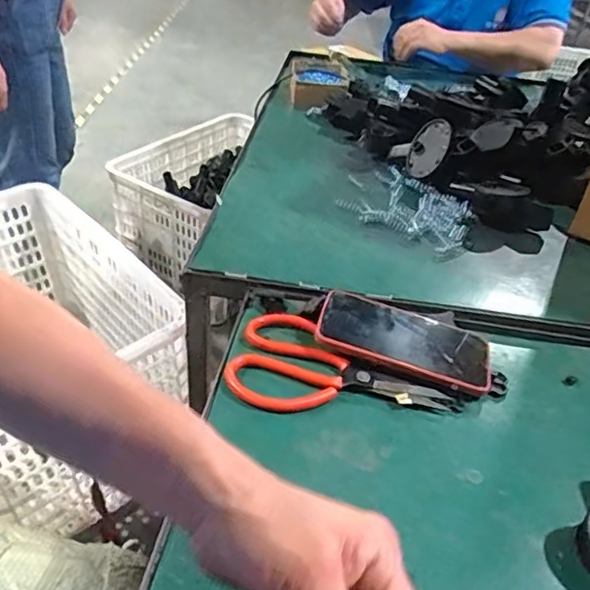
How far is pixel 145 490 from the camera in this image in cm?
29.0

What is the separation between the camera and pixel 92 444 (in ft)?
0.986

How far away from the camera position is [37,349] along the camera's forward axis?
324mm

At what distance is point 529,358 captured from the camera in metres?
0.553

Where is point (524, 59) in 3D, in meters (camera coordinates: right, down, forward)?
(0.441, -0.453, 1.102)

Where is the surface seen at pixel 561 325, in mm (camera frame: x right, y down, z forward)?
(277, 31, 596)

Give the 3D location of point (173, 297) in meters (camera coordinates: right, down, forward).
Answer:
(-0.210, 0.005, 0.989)

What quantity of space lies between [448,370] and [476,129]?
0.446 m

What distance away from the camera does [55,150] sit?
4.356ft

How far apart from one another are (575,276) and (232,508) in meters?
0.570

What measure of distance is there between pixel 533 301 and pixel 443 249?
123mm

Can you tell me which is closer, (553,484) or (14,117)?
(553,484)

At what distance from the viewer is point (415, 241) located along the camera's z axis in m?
0.712

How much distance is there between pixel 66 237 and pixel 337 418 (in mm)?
946

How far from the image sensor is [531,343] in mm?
572

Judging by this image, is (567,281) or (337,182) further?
(337,182)

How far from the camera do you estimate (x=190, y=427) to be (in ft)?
0.931

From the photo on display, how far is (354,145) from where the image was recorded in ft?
3.071

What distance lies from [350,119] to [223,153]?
0.976m

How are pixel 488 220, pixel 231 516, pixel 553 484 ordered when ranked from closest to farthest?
pixel 231 516 → pixel 553 484 → pixel 488 220

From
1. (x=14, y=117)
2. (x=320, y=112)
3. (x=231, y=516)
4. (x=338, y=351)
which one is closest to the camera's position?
(x=231, y=516)

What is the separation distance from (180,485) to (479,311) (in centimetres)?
43.0

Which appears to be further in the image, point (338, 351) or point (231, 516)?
point (338, 351)
